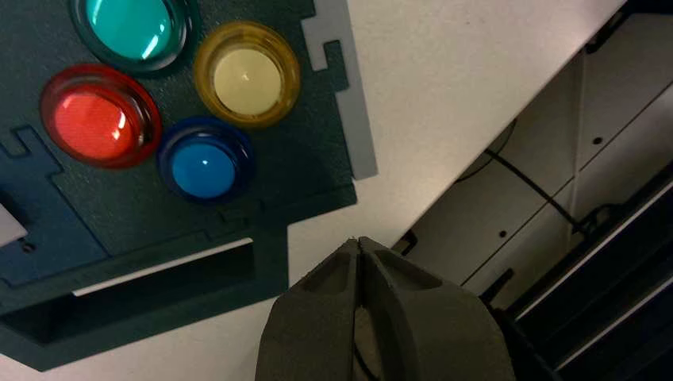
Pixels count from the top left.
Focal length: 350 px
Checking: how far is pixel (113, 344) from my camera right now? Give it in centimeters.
15.6 cm
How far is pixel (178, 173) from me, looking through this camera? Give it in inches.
4.5 in
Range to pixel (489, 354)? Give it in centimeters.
6.9 cm
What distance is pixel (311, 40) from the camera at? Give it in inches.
4.4 in
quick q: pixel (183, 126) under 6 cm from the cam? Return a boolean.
false
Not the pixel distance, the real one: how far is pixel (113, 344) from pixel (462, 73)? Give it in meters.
0.243 m
